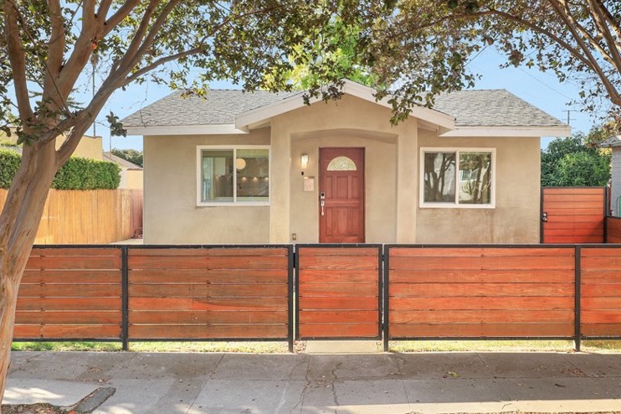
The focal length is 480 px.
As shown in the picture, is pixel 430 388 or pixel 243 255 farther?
pixel 243 255

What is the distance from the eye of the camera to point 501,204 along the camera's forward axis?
33.6ft

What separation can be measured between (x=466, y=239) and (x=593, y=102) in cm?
464

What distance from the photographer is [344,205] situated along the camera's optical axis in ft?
34.9

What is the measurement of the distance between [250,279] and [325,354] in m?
1.22

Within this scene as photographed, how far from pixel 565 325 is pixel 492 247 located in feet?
4.06

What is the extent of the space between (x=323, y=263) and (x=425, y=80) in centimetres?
244

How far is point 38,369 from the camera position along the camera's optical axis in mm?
5276

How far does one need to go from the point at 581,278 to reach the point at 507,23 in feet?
10.3

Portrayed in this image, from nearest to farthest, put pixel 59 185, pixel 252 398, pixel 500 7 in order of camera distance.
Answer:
pixel 252 398
pixel 500 7
pixel 59 185

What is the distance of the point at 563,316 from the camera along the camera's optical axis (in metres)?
5.41

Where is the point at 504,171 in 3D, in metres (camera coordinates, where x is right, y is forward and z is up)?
(4.27, 10.25, 0.78)

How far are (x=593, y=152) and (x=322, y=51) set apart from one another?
19.2 meters

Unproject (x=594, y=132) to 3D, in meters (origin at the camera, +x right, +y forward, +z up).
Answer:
(4.07, 6.56, 1.06)

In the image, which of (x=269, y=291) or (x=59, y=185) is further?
(x=59, y=185)

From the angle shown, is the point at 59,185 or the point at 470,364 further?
the point at 59,185

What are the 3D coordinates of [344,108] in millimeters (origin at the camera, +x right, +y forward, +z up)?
(672, 9259, 1924)

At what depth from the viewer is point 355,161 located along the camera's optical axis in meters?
10.6

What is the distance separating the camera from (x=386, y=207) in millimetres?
10501

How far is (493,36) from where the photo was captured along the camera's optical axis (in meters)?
5.67

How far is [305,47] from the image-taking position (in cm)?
573

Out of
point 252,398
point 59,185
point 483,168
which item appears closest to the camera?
point 252,398

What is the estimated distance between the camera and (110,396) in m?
4.58
